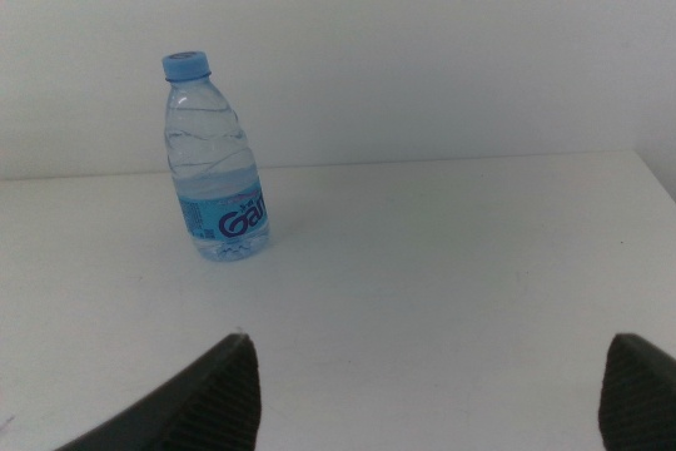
A grasp on the bottle requires a jaw opening of about 6 cm.
At full length, the bottle measures close to 17 cm.
